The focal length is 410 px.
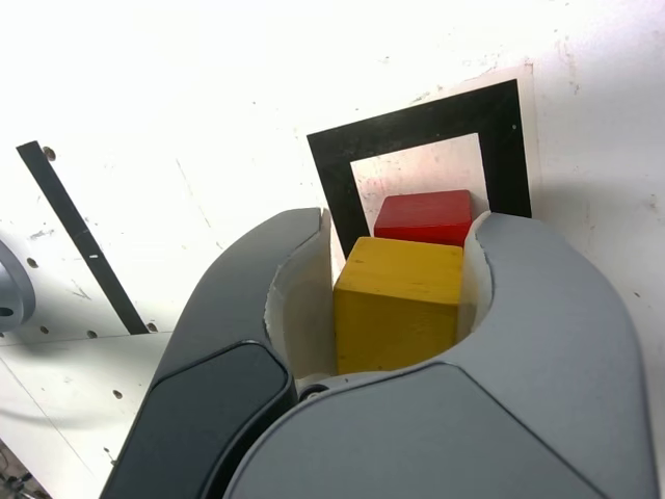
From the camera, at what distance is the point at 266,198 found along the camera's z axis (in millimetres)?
226

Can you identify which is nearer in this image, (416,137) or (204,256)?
(416,137)

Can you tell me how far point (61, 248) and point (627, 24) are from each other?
343 mm

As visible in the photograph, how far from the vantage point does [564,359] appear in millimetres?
63

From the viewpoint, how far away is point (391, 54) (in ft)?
0.579

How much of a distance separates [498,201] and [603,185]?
0.044 meters

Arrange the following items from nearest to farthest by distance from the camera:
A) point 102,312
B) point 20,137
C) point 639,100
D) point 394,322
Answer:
point 394,322 → point 639,100 → point 20,137 → point 102,312

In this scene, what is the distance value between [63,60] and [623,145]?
0.279 m

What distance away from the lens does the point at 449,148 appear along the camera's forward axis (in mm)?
188

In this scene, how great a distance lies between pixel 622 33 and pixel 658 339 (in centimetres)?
14.9

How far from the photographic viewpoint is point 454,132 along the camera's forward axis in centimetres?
18.5

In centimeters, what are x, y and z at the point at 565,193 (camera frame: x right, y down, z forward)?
(10.8, -2.6, 18.4)

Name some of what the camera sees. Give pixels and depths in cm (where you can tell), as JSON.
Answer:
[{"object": "red cube", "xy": [424, 216], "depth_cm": 17.4}, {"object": "yellow cube", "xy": [401, 300]}]

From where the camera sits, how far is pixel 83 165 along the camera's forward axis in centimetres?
24.8

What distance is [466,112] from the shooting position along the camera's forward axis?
17.9 cm

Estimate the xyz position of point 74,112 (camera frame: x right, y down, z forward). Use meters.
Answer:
(-0.147, -0.079, 0.232)

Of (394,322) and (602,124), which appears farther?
(602,124)

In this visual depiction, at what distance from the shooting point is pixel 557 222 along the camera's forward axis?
0.192 metres
